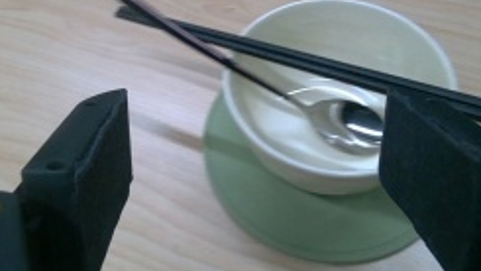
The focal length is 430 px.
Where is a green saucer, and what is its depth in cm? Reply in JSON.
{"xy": [330, 228], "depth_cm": 24.4}
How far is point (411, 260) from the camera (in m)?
0.234
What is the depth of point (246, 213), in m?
0.255
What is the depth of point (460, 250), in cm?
7.1
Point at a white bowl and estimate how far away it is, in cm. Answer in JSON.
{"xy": [350, 32], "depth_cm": 27.1}
